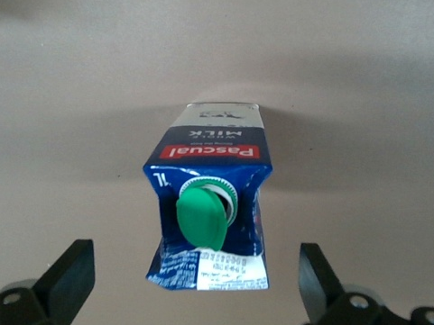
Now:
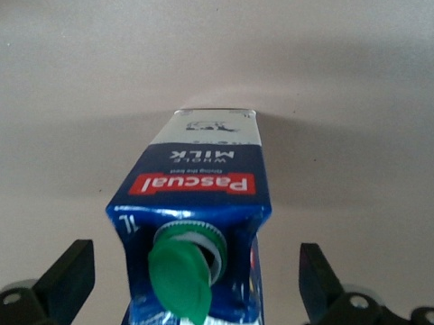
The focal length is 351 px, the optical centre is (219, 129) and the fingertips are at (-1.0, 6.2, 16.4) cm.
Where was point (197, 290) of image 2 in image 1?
[215, 225]
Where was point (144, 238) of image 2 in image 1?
[173, 190]
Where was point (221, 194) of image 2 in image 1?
[233, 158]
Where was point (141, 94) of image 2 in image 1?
[157, 89]
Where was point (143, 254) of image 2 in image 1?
[172, 202]
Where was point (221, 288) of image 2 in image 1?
[232, 230]
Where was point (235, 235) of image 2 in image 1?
[243, 189]
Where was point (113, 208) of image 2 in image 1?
[149, 167]
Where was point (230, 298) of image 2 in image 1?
[239, 237]
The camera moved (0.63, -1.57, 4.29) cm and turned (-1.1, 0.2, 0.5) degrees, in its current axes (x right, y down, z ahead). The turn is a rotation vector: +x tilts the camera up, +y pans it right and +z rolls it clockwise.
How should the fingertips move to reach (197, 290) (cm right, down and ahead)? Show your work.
Same point in image 1: (215, 225)
Lens distortion: small
Corrected for the turn = (215, 225) rotated by (1.1, -0.2, -0.5) degrees = (215, 218)
Disparity in y = 218 - 290 = -72 px
Pixels from centre = 218 - 129 = 89 px
Depth = (focal length * move down - pixels from centre * move ahead) / disparity = (351 * (-1.57) - 89 * 4.29) / (-72) = (-551.07 - 381.81) / (-72) = -932.88 / (-72) = 13.0 cm
Right of the camera = (x - centre x) * depth / focal length = (197 - 219) * 13.0 / 351 = -0.8 cm
Down from the camera = (y - centre y) * depth / focal length = (290 - 129) * 13.0 / 351 = 6.0 cm
Offset = (right, down, depth) - fingertips = (-0.8, 6.0, 13.0) - (-1.0, 6.2, 16.4) = (0.2, -0.2, -3.4) cm
Between the fingers? maybe
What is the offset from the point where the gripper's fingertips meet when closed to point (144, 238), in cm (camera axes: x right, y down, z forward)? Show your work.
Same point in image 1: (173, 190)
Lens distortion: small
Corrected for the turn = (173, 190) rotated by (1.1, -0.2, -0.5) degrees = (172, 184)
Disparity in y = 184 - 238 = -54 px
Pixels from centre = 184 - 129 = 55 px
Depth = (focal length * move down - pixels from centre * move ahead) / disparity = (351 * (-1.57) - 55 * 4.29) / (-54) = (-551.07 - 235.95) / (-54) = -787.02 / (-54) = 14.6 cm
Right of the camera = (x - centre x) * depth / focal length = (144 - 219) * 14.6 / 351 = -3.1 cm
Down from the camera = (y - centre y) * depth / focal length = (238 - 129) * 14.6 / 351 = 4.5 cm
Offset = (right, down, depth) - fingertips = (-3.1, 4.5, 14.6) - (-1.0, 6.2, 16.4) = (-2.1, -1.7, -1.8) cm
Between the fingers? no
